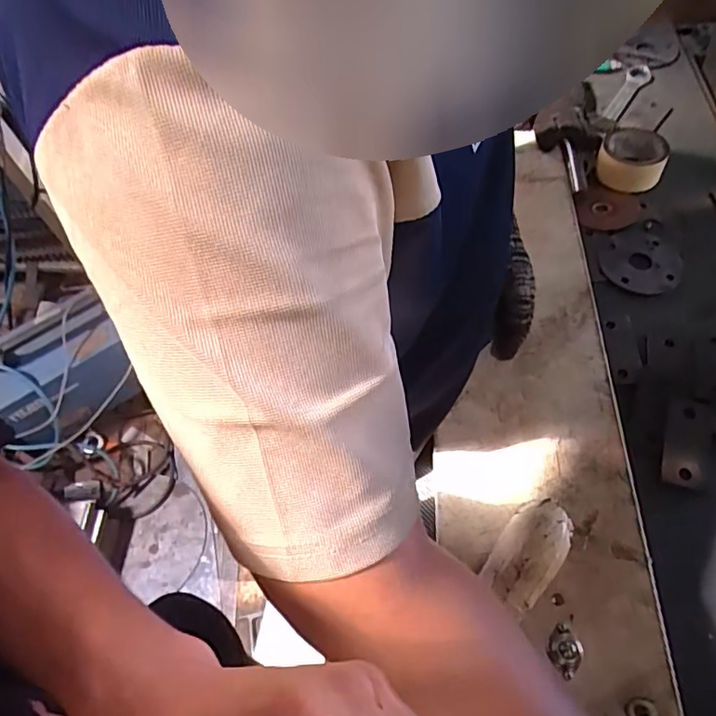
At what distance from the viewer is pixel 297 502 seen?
250 mm

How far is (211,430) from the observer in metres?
0.24

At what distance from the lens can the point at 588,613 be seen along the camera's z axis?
550mm

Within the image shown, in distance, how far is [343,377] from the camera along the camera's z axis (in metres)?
0.24

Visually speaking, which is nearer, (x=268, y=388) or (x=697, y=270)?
(x=268, y=388)

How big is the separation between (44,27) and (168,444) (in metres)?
1.56

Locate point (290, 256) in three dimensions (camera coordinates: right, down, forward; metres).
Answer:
(-0.025, -0.038, 0.214)

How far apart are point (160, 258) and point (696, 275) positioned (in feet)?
2.53

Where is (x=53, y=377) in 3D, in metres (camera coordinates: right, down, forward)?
(-0.819, 0.051, 1.531)

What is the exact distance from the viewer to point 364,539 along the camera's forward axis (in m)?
0.26

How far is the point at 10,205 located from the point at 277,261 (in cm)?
194.1

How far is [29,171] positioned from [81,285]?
0.37 metres

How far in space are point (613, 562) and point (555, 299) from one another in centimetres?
33.0

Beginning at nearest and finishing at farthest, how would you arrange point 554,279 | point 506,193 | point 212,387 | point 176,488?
point 212,387, point 506,193, point 554,279, point 176,488

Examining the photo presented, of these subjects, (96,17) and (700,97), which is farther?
(700,97)

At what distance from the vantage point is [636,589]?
559 millimetres

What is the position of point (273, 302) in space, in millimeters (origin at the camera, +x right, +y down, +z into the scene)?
(-32, -21, 218)

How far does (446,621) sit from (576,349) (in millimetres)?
500

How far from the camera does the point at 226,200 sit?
19.9 centimetres

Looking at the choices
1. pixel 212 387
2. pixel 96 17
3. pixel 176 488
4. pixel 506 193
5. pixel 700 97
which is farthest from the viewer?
pixel 176 488

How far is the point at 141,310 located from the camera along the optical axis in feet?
0.78

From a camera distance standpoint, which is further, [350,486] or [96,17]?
[350,486]

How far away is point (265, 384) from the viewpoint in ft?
0.76
